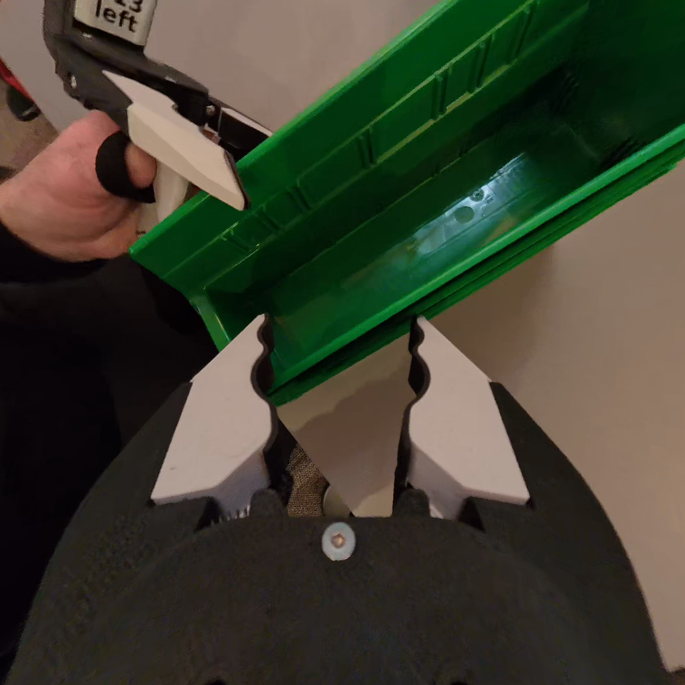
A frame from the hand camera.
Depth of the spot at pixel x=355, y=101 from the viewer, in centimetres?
Roughly 14.0 centimetres
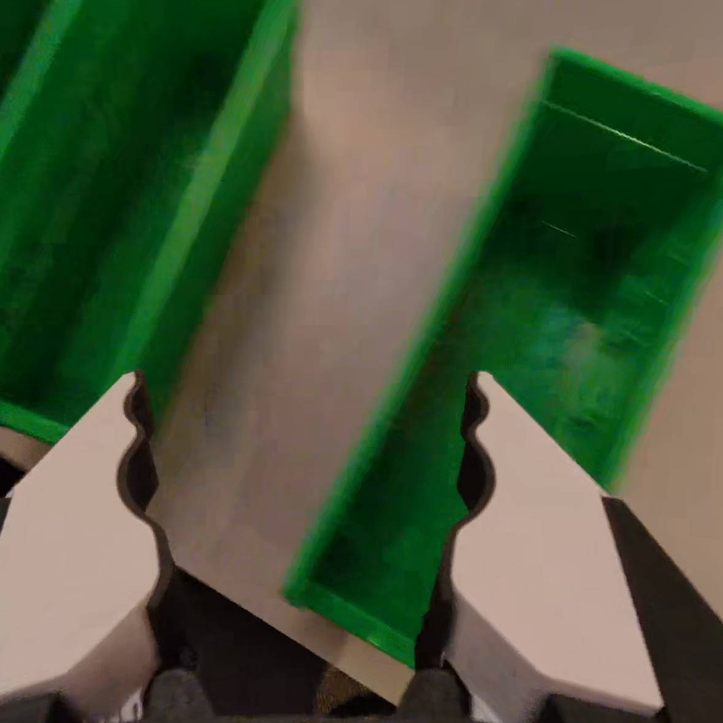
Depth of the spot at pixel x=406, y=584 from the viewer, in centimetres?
Roughly 28.7 centimetres
